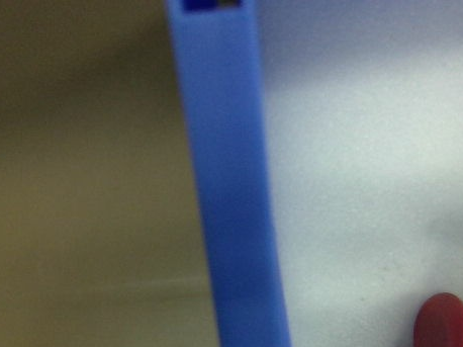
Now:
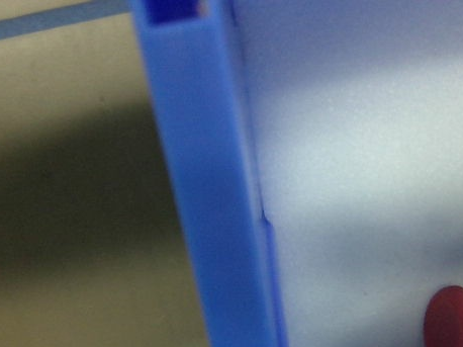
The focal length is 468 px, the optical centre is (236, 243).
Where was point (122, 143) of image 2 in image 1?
out of view
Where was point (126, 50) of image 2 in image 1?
out of view
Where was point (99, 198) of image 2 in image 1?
out of view
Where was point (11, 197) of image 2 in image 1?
out of view
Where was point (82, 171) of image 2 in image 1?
out of view
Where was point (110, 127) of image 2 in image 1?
out of view
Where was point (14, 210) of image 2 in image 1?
out of view
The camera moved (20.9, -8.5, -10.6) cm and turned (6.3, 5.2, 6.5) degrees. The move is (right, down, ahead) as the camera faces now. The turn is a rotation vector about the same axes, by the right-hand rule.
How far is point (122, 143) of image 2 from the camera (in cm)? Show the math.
In image 1: out of view, so can't triangulate
Depth by eye ~ 29.4 cm
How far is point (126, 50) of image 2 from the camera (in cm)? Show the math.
In image 1: out of view, so can't triangulate
Depth by eye ~ 28.0 cm
